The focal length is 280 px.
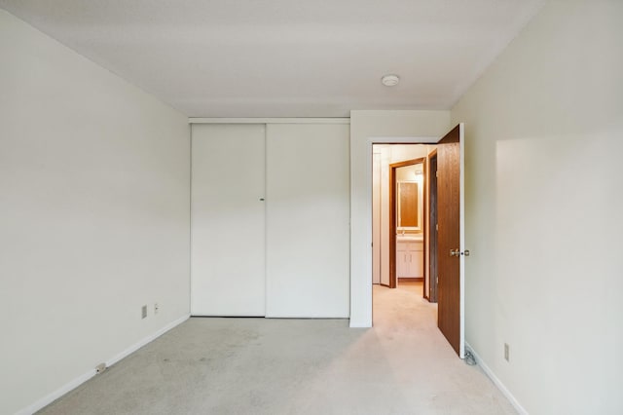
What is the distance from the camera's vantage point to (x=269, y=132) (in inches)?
135

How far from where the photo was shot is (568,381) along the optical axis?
4.51 feet

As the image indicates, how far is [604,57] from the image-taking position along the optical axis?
3.94 ft

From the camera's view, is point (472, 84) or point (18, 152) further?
point (472, 84)

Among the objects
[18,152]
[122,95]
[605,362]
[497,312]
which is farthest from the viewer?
[122,95]

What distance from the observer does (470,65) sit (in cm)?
219

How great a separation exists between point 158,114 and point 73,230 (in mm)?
1446

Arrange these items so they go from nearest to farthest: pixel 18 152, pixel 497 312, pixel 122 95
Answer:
pixel 18 152 → pixel 497 312 → pixel 122 95

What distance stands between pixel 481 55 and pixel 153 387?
3.43m

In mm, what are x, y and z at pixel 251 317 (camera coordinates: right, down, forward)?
(-740, 1354, 3441)

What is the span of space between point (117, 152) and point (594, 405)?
11.2 ft

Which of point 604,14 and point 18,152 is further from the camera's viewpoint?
point 18,152

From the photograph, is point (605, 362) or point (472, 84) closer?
point (605, 362)

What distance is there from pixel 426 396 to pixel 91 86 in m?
3.38

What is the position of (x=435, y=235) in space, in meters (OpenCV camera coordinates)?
(1.76, 0.39, 3.95)

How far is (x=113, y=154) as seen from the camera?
2.34m

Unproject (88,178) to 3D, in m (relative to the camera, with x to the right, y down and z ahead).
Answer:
(-1.71, -0.22, 2.12)

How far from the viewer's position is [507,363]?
1.90m

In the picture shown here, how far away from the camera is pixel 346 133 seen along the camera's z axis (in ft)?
11.2

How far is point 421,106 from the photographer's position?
3002mm

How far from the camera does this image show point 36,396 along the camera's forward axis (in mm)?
1772

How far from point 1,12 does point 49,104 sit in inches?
20.1

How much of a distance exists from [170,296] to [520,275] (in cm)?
322
